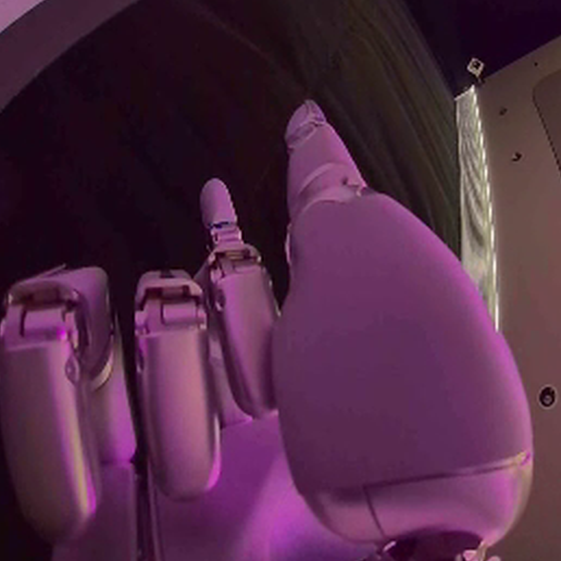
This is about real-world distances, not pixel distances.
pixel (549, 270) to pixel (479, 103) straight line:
1.624 metres
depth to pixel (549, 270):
1.114 metres
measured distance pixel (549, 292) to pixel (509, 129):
1.181 metres
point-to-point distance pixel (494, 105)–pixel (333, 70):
1.878 metres
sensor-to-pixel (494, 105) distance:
1.886 metres
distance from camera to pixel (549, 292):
1.081 metres
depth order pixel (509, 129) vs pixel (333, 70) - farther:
pixel (509, 129)
